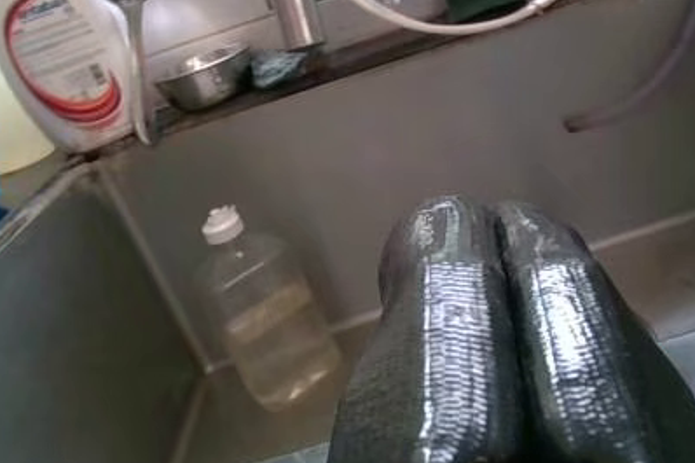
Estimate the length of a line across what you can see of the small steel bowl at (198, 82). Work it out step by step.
Actual size ~ 7.1 cm
Endpoints: (169, 98), (248, 58)
Apparent size = sqrt((248 - 169)**2 + (98 - 58)**2) = 89 px
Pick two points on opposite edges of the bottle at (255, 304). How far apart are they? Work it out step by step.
Actual size ~ 7.4 cm
Endpoints: (219, 323), (305, 280)
Apparent size = sqrt((305 - 219)**2 + (323 - 280)**2) = 96 px
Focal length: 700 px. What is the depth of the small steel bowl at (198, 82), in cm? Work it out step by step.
Depth = focal length * actual size / apparent size = 700 * 7.1 / 89 = 55.8 cm
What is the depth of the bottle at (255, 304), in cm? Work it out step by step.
Depth = focal length * actual size / apparent size = 700 * 7.4 / 96 = 54.0 cm
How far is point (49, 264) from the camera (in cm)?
46.9
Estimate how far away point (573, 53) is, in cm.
55.9
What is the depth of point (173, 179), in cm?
57.5
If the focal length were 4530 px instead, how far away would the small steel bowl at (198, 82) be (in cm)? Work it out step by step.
Depth = focal length * actual size / apparent size = 4530 * 7.1 / 89 = 361.4 cm
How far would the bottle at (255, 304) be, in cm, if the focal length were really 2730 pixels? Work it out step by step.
Depth = focal length * actual size / apparent size = 2730 * 7.4 / 96 = 210.4 cm
